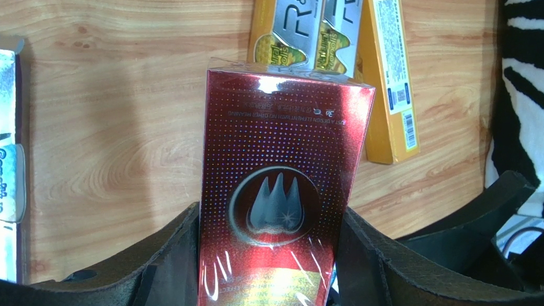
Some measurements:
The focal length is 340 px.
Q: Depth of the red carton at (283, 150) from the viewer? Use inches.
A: The red carton at (283, 150) sits about 4.4 in away.
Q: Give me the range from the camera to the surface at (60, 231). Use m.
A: About 0.250 m.
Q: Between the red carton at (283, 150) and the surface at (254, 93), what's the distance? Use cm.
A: approx 2.1 cm
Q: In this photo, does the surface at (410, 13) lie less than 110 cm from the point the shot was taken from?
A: yes
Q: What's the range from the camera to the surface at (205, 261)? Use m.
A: Looks like 0.123 m.
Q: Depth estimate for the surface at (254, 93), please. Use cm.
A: Close to 10.4 cm.
